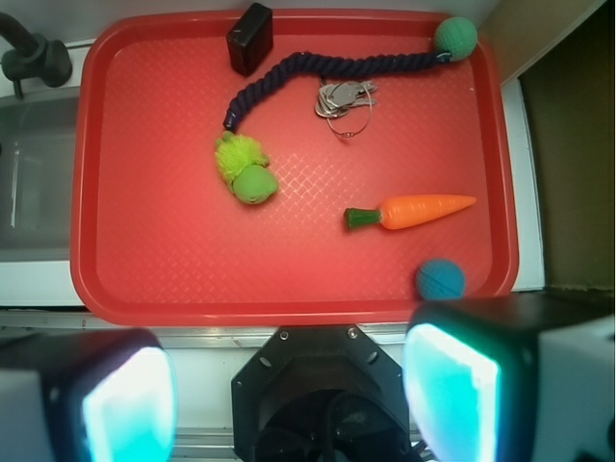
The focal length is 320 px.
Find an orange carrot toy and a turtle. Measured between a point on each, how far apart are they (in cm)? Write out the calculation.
Orange carrot toy: at (424, 212), depth ≈ 28.4 cm
Turtle: at (245, 169), depth ≈ 26.6 cm
Difference in the image plane ≈ 16.2 cm
Depth difference = 28.4 - 26.6 = 1.8 cm
Straight-line distance = sqrt(difference in the image plane^2 + depth difference^2) = sqrt(16.2^2 + 1.8^2) = 16.3 cm
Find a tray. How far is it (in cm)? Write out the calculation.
Pixel: (173, 261)
Opposite edges: (74, 167), (509, 167)
Span in the image = 509 - 74 = 435 px
Real span ≈ 40.9 cm
Depth = focal length * real span / span in the image = 320 * 40.9 / 435 = 30.1 cm
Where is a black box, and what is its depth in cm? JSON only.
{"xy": [249, 39], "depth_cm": 27.0}
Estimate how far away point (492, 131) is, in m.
0.30
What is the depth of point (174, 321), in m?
0.28
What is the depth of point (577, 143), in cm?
26.2
